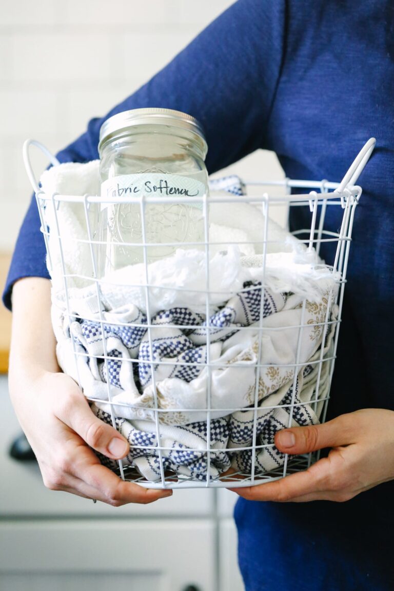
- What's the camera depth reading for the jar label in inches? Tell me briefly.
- About 23.8 in.
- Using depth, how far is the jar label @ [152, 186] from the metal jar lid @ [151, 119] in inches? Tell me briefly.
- Just about 2.6 in.
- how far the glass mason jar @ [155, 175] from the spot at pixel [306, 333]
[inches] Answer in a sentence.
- It comes to 7.1 in.
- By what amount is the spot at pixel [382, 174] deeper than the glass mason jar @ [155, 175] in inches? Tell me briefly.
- Close to 4.6 in.
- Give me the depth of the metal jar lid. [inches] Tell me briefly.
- 24.9 in, roughly.
